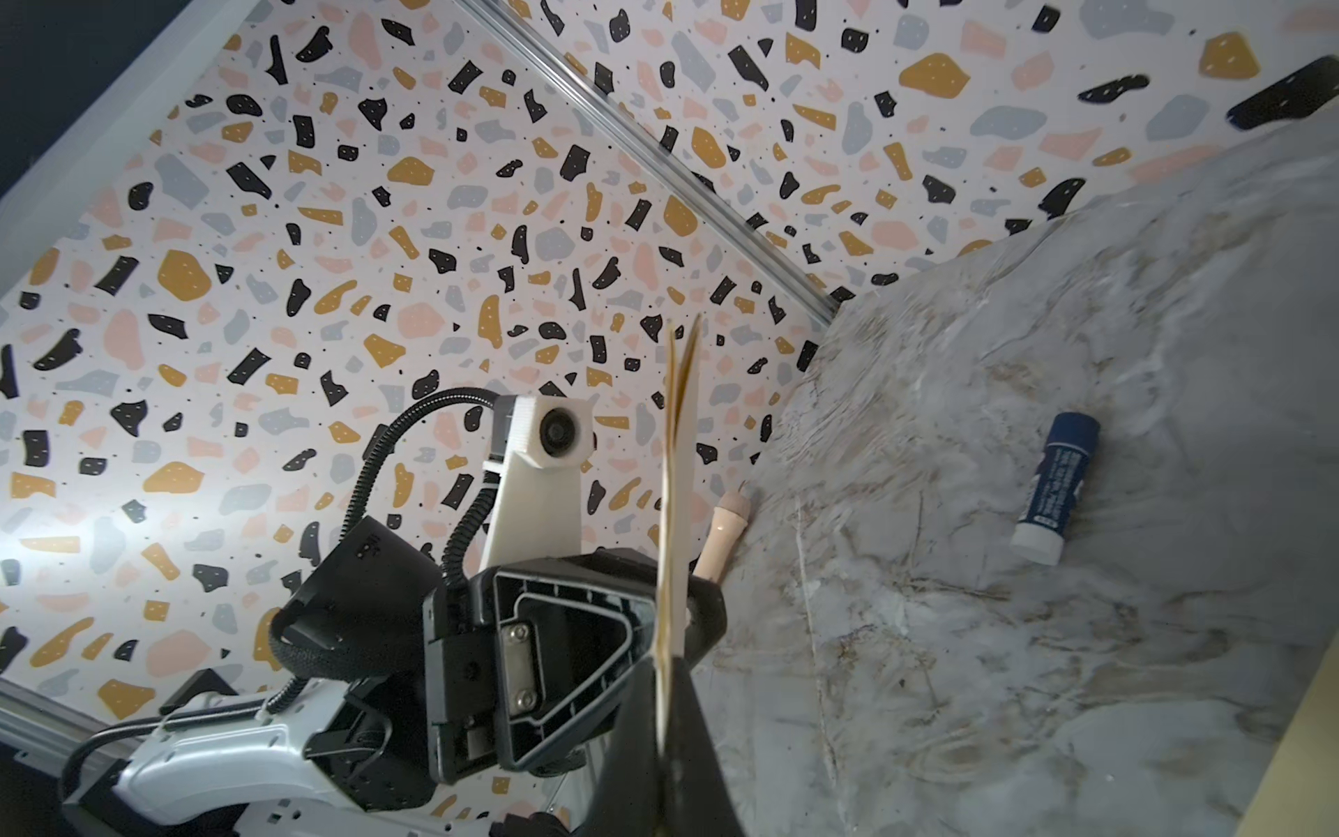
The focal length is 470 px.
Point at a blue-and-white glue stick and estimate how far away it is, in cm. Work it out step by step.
Pixel: (1071, 440)
Endpoints: (1031, 560), (1080, 413)
Span in pixels = sqrt((1080 - 1031)^2 + (560 - 413)^2) = 155 px
Physical span: about 10.2 cm
Depth = focal length * physical span / span in pixels = 470 * 10.2 / 155 = 30.9 cm
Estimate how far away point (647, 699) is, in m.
0.08
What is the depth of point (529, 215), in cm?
75.2
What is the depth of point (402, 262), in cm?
70.8
